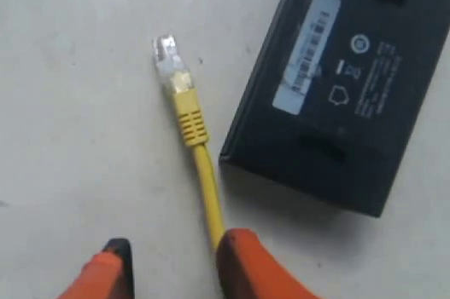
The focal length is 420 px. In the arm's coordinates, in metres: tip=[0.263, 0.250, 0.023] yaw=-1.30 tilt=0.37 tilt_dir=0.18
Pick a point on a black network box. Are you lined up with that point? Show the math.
Black network box: at (339, 83)
Where the gripper would land: (173, 246)
Error right in the picture: about 0.052 m
Error up in the picture: about 0.060 m
Picture right, in the arm's axes = (cos(yaw), sin(yaw)) = (cos(-1.30), sin(-1.30)) = (0.267, -0.964)
Picture up, in the arm's axes = (-sin(yaw), cos(yaw)) = (0.964, 0.267)
Move = error right * picture right + error up * picture up = 0.052 * (0.267, -0.964) + 0.060 * (0.964, 0.267) = (0.072, -0.034) m
New position = tip + move = (0.263, 0.250) + (0.072, -0.034) = (0.335, 0.216) m
Length of the move = sqrt(0.072^2 + (-0.034)^2) = 0.080 m
Lined up (within 0.02 m)? 0.080 >= 0.02, so no
